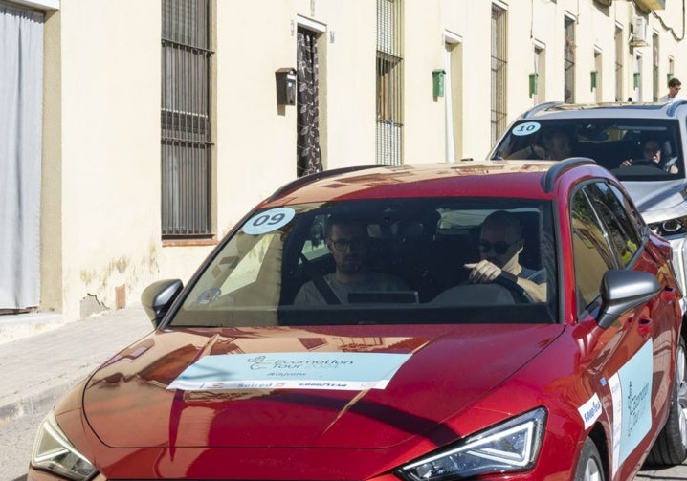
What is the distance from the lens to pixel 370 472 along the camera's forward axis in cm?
407

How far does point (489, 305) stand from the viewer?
5.27 metres

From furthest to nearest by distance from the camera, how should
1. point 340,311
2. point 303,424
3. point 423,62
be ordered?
point 423,62, point 340,311, point 303,424

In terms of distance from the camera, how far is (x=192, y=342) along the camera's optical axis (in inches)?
205

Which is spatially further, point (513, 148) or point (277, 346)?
point (513, 148)

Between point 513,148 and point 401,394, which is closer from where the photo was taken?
point 401,394

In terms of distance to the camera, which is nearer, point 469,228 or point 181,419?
point 181,419

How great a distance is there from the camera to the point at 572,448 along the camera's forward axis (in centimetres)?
444

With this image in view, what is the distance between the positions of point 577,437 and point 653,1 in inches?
1492

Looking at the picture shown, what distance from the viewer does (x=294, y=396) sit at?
14.6ft

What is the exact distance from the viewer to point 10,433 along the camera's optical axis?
873 cm

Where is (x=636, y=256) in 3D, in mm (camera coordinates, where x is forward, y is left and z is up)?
(6585, -1314, -72)

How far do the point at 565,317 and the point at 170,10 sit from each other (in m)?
10.1

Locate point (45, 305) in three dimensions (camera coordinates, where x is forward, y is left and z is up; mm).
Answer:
(12536, 2491, -546)

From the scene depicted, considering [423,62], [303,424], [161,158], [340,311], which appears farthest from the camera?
[423,62]

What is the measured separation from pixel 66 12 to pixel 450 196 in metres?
7.41

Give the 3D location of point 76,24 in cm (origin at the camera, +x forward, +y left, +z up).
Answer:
(1268, 225, 182)

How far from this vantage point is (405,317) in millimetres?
5269

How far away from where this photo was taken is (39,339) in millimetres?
11743

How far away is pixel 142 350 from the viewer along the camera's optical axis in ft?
17.3

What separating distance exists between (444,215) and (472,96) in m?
18.6

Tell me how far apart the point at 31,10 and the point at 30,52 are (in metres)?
0.35

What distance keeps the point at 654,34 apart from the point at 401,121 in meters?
25.6
